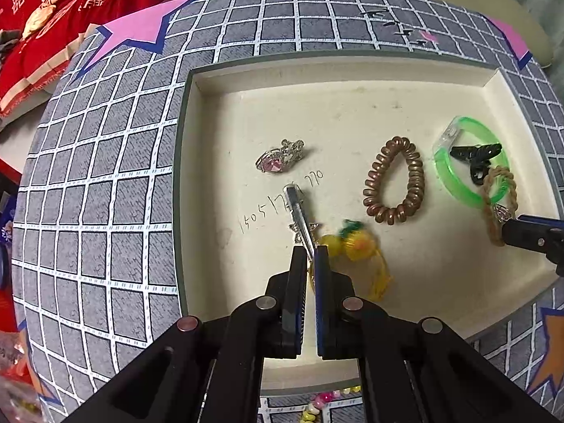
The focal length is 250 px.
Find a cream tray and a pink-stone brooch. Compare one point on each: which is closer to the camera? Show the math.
Cream tray: at (349, 92), depth ≈ 19.5 cm
Pink-stone brooch: at (277, 156), depth ≈ 15.6 cm
Comparison: 15.6 < 19.5
Closer to the camera: pink-stone brooch
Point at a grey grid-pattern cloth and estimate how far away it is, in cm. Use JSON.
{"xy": [103, 195], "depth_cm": 15.7}
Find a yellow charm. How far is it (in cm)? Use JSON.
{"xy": [356, 242], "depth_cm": 14.6}
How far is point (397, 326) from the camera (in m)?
0.067
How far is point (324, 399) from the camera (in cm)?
11.9
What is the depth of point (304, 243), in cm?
14.9
